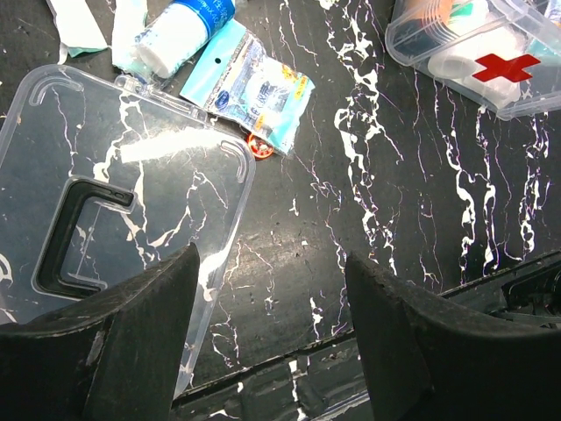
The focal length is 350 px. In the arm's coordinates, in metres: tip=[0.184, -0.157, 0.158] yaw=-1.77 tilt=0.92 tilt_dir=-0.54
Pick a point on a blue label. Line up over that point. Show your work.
Blue label: pixel (215, 12)
Spot straight below the gripper: (202, 232)
Gap right in the image ~ 0.002 m
Gap up in the image ~ 0.163 m
Image right, in the arm's axes = (cos(yaw), sin(yaw)) = (cos(-1.77), sin(-1.77)) = (-0.198, -0.980)
Image up, in the arm's axes = (-sin(yaw), cos(yaw)) = (0.980, -0.198)
Move = gap right * image right + gap up * image up = 0.002 * (-0.198, -0.980) + 0.163 * (0.980, -0.198) = (0.159, -0.034) m
New position = tip + move = (0.184, -0.157) + (0.159, -0.034) = (0.343, -0.191) m
Length of the move = sqrt(0.159**2 + (-0.034)**2) = 0.163 m
Lined up before the move (within 0.02 m)? 0.163 >= 0.02, so no
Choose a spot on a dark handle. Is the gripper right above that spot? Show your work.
Dark handle: pixel (82, 189)
Spot straight below the gripper: (202, 232)
Gap right in the image ~ -0.085 m
Gap up in the image ~ 0.034 m
Image right, in the arm's axes = (cos(yaw), sin(yaw)) = (cos(-1.77), sin(-1.77)) = (-0.198, -0.980)
Image up, in the arm's axes = (-sin(yaw), cos(yaw)) = (0.980, -0.198)
Move = gap right * image right + gap up * image up = -0.085 * (-0.198, -0.980) + 0.034 * (0.980, -0.198) = (0.050, 0.077) m
New position = tip + move = (0.184, -0.157) + (0.050, 0.077) = (0.234, -0.080) m
Length of the move = sqrt(0.050**2 + 0.077**2) = 0.092 m
Lined up (within 0.02 m)? 0.092 >= 0.02, so no
